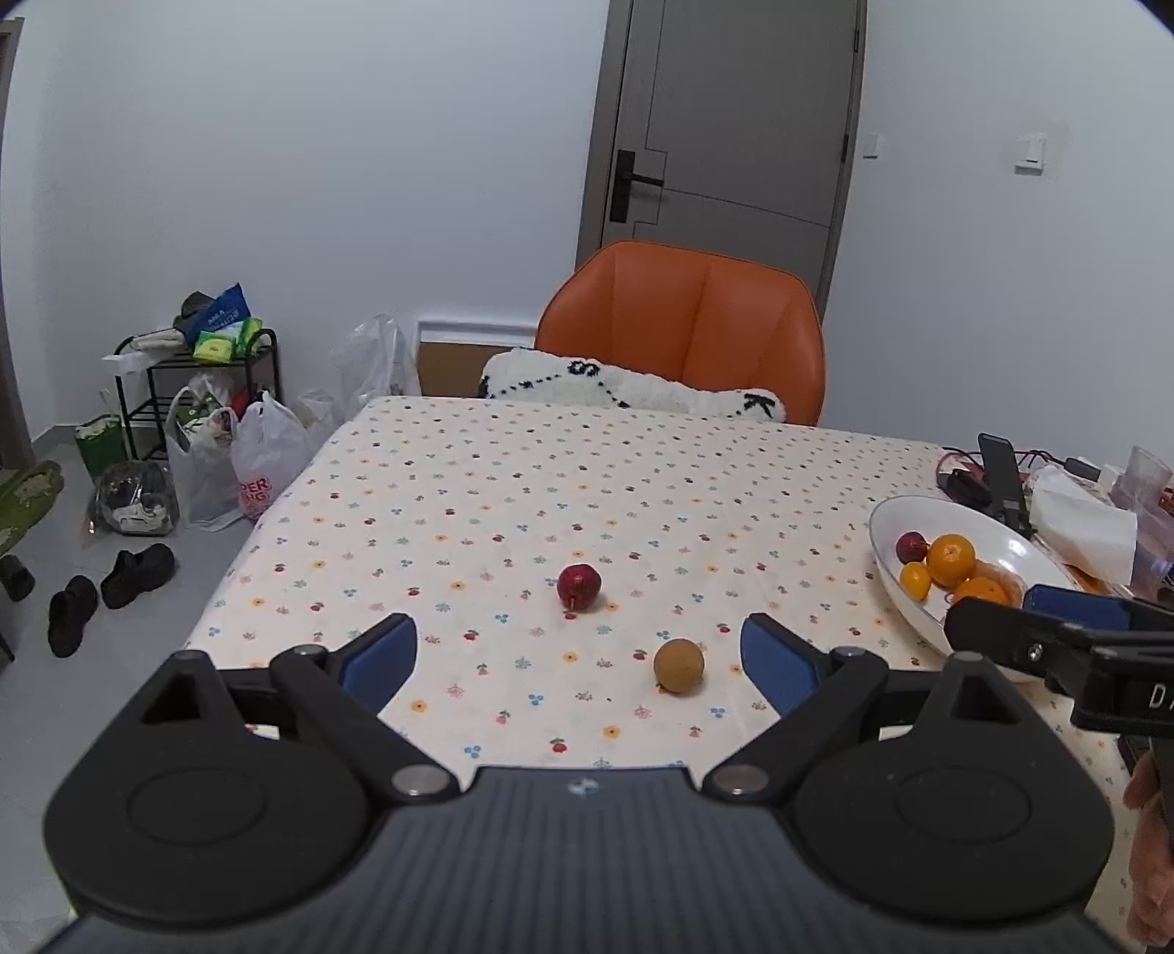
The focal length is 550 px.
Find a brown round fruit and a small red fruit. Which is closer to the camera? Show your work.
Brown round fruit: pixel (678, 664), depth ≈ 24.6 cm
Small red fruit: pixel (579, 585), depth ≈ 29.2 cm
Comparison: 24.6 < 29.2
Answer: brown round fruit
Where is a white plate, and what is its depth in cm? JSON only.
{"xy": [893, 519], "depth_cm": 36.8}
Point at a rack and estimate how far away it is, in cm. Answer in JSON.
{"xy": [183, 362], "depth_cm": 140.3}
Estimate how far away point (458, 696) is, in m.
0.237
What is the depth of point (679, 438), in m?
0.521
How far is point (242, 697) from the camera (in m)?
0.080
